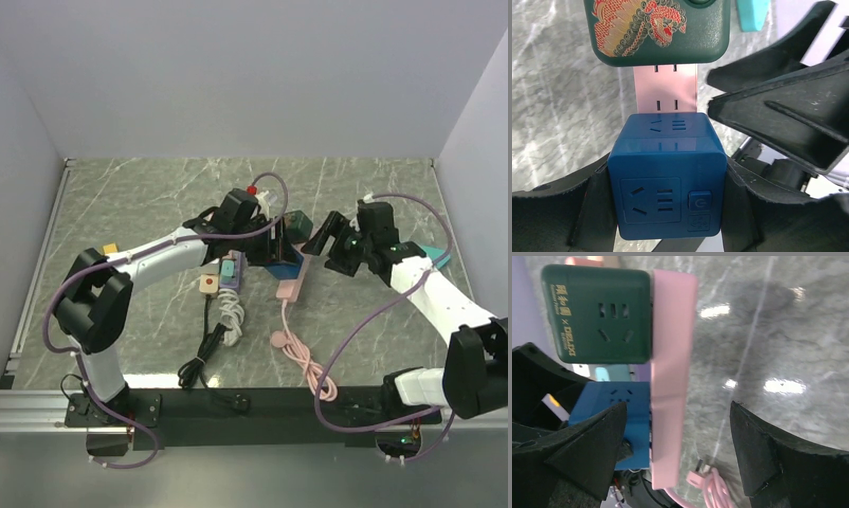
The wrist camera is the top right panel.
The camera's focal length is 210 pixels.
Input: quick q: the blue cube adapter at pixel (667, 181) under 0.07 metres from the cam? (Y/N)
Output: N
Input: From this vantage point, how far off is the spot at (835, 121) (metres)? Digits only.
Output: 0.117
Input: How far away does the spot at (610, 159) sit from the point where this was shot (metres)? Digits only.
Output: 0.097
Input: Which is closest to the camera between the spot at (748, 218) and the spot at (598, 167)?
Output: spot at (748, 218)
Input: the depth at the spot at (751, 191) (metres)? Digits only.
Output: 0.070
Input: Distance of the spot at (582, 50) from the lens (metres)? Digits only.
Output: 0.208
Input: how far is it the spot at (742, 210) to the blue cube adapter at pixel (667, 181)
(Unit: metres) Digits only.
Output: 0.039
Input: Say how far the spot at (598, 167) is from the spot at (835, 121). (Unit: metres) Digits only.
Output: 0.133
